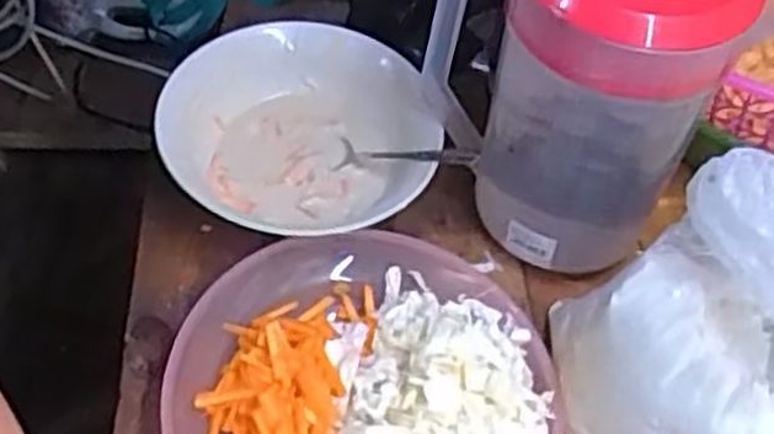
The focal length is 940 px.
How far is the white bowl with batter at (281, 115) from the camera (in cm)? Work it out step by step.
Endpoints: (153, 128), (443, 128)
Actual size ≈ 19.8 cm
Size in pixels = 443 - 153 = 290 px
Distance from the camera = focal length · actual size / size in pixels = 940 · 19.8 / 290 = 64.2 cm
